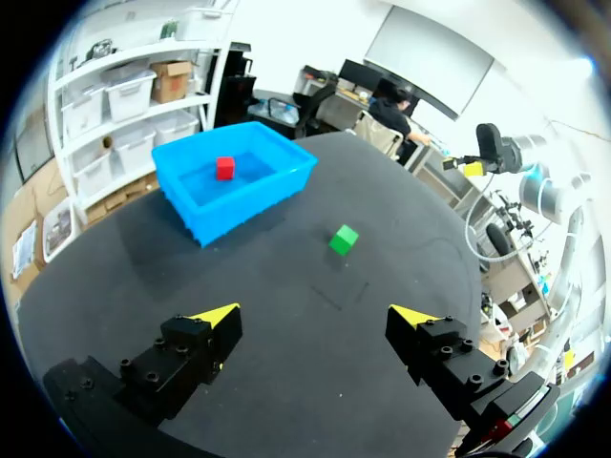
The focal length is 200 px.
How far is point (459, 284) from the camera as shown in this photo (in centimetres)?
38.9

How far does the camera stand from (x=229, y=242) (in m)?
0.251

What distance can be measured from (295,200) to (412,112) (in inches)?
116.41

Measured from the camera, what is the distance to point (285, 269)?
0.849 ft

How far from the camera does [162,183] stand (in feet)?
0.763

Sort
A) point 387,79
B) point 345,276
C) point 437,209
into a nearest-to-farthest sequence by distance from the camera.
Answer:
point 345,276
point 437,209
point 387,79

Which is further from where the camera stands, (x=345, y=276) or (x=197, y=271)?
(x=345, y=276)

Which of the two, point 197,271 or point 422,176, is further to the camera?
point 422,176

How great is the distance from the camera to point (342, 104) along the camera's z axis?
262.2 centimetres

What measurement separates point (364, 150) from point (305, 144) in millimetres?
261

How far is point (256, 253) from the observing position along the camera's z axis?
10.12 inches

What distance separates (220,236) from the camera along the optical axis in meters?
0.250

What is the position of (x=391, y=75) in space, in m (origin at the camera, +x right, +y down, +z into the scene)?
(1.194, -2.424, 2.218)

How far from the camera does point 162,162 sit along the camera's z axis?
0.658 ft

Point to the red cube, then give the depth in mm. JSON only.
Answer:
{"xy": [224, 167], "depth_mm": 296}

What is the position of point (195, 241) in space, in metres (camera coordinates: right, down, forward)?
(-0.155, 0.011, 0.231)

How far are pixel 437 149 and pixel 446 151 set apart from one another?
0.484ft

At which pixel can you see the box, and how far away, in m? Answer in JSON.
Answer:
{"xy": [249, 197], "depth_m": 0.247}

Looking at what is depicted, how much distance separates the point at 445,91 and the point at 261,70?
2.535 m
